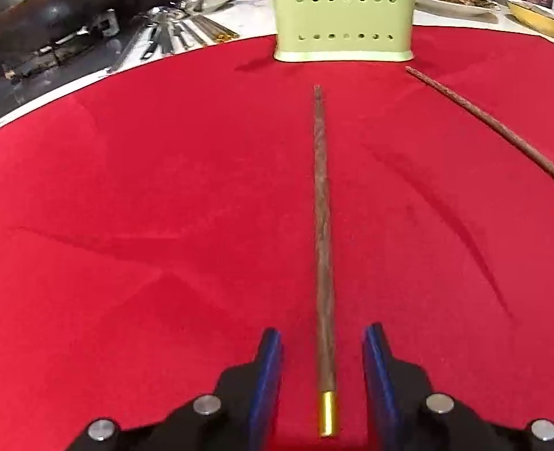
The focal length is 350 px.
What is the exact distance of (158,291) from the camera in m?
0.156

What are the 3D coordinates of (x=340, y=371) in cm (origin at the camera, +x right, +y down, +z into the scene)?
(2.3, 5.4, 12.0)

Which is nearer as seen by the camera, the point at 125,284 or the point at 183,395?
the point at 183,395

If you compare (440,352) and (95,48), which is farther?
(95,48)

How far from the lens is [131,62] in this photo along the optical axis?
42.6 cm

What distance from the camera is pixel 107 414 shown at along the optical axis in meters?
0.117

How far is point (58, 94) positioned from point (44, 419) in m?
0.418

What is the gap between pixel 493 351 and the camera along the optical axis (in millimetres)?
114

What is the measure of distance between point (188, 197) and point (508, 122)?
241 mm

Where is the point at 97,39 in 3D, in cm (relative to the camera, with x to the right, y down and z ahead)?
(-34.0, -34.5, 52.5)

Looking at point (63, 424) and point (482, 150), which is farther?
point (482, 150)

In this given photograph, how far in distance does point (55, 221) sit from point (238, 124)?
0.145 m

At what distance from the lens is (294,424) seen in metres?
0.109

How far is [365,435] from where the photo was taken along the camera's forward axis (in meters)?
0.102

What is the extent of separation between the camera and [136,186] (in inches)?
8.36

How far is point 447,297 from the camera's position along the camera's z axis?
0.442 ft

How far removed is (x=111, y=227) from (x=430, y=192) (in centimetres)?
18.2
